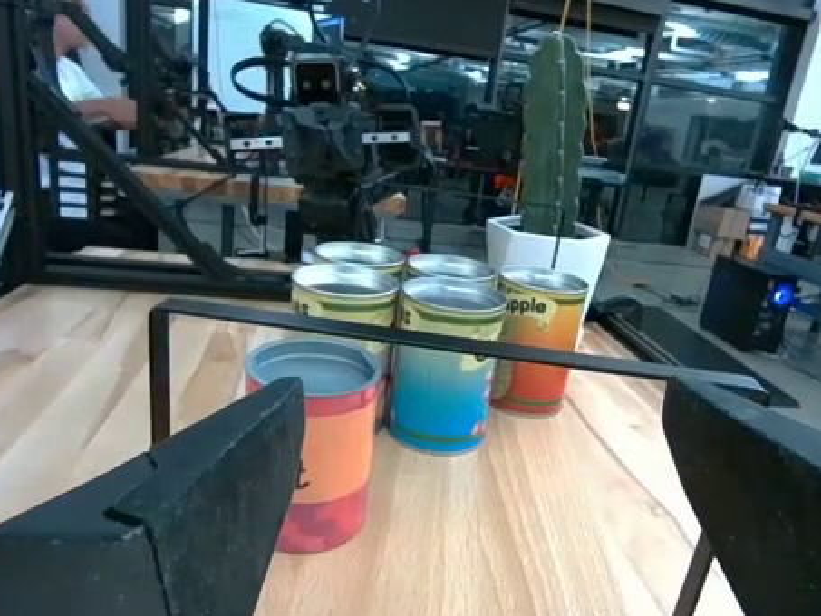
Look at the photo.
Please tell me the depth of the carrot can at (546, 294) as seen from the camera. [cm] About 42.3 cm
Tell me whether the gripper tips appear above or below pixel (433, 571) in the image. Above
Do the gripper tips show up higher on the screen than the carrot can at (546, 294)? No
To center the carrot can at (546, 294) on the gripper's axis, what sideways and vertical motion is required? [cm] Right by 6.3 cm, down by 8.2 cm
